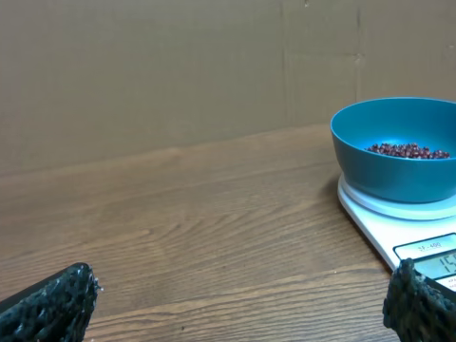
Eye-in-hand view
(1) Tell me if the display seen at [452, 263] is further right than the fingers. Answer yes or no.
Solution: Yes
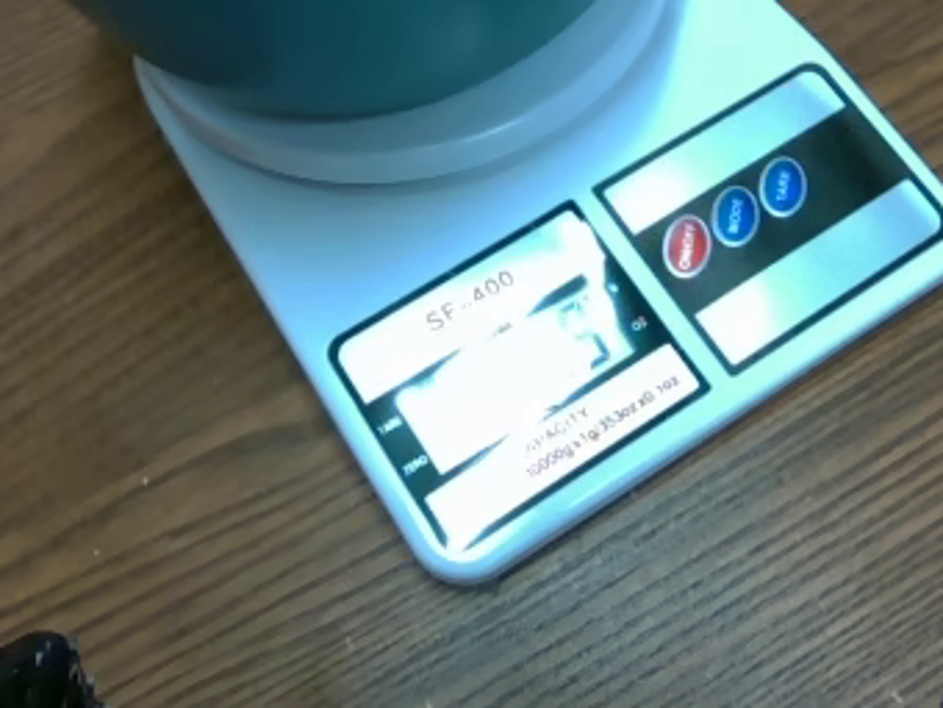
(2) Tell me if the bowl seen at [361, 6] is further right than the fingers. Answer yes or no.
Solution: No
